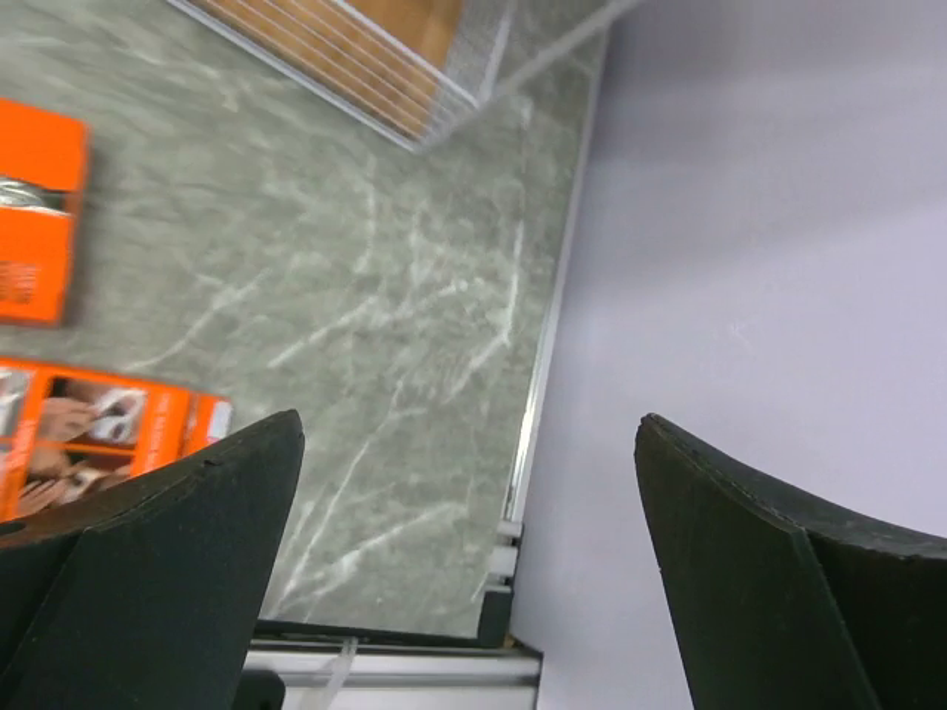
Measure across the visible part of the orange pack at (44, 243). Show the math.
Physical size ≈ 9.9 cm
Opposite edges: (44, 111), (44, 323)
Size in the image = 323 − 111 = 212 px
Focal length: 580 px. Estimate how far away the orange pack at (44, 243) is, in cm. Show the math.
Distance from the camera = focal length × physical size ÷ size in the image = 580 × 9.9 ÷ 212 = 27.1 cm
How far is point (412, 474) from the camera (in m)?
0.391
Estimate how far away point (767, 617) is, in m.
0.078
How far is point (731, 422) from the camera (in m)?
0.361
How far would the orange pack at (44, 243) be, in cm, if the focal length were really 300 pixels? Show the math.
Distance from the camera = focal length × physical size ÷ size in the image = 300 × 9.9 ÷ 212 = 14.0 cm
